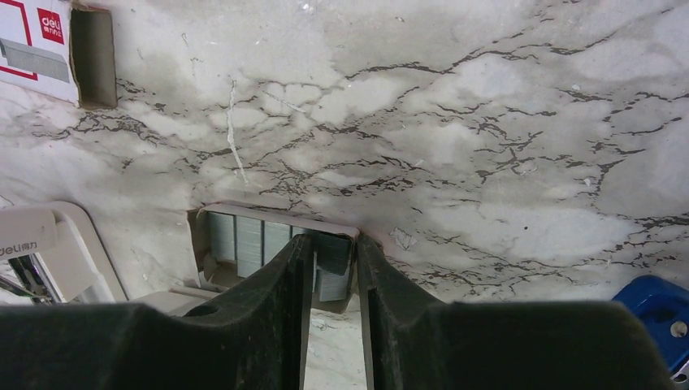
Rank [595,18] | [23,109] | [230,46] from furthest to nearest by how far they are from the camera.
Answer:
[23,109] > [230,46] > [595,18]

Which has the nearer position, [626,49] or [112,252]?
[626,49]

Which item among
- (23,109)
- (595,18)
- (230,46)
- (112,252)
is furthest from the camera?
(112,252)

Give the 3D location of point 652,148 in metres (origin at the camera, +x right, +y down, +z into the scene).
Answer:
(0.105, -0.017, 0.119)

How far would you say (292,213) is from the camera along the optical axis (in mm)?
157

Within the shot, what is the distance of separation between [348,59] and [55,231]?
0.157m

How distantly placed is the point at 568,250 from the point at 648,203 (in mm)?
32

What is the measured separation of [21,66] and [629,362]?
0.627 feet

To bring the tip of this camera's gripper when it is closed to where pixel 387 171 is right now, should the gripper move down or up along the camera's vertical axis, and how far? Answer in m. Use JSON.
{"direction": "up", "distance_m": 0.029}

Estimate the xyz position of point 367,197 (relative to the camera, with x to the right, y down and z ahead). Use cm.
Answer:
(0.9, 0.0, 14.7)

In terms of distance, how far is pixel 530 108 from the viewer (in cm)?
12.1

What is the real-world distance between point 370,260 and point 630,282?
114 mm

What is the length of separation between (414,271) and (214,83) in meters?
0.116

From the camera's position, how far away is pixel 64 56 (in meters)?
0.127

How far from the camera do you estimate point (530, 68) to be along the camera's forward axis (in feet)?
0.381

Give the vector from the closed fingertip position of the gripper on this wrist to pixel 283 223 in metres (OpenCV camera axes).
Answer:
(-0.022, -0.007, 0.003)

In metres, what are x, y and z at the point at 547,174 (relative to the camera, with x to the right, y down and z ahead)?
(0.074, -0.008, 0.130)

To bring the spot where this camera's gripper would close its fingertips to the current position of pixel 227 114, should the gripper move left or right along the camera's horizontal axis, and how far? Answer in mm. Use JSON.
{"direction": "left", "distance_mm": 43}

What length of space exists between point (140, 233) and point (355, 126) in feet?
0.415

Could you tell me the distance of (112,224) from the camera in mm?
181

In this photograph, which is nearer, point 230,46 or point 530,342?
point 530,342

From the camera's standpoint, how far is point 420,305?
7.6 centimetres

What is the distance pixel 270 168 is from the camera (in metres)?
0.150

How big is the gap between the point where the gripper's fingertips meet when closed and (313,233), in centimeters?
1.0

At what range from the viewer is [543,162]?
12.8cm

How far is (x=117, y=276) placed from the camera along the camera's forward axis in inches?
7.74
